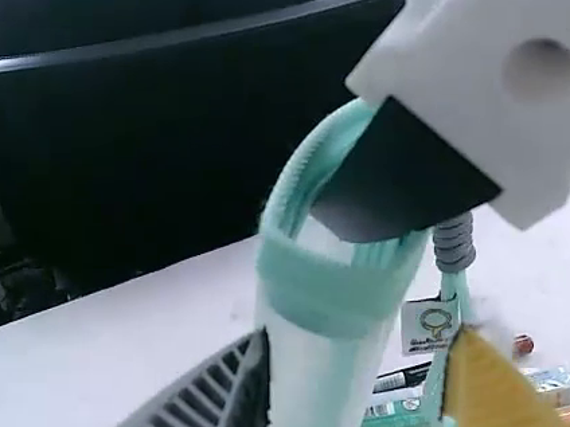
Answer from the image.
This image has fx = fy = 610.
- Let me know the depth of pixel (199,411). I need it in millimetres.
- 104mm.
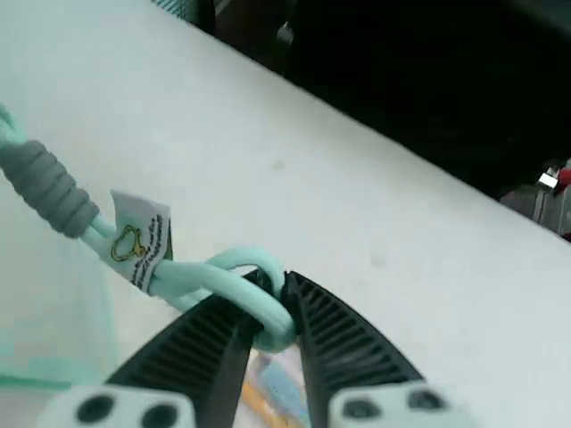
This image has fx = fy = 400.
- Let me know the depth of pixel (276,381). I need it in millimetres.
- 319mm.
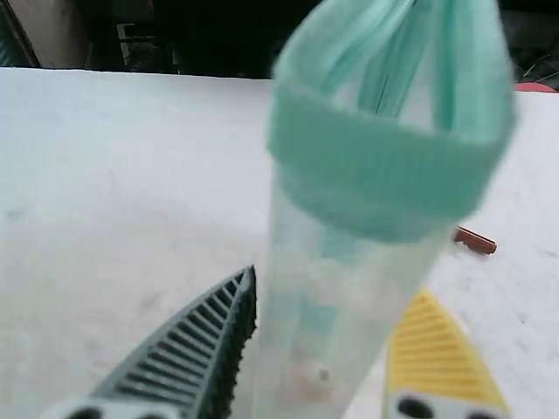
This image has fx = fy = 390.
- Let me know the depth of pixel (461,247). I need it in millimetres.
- 307mm.
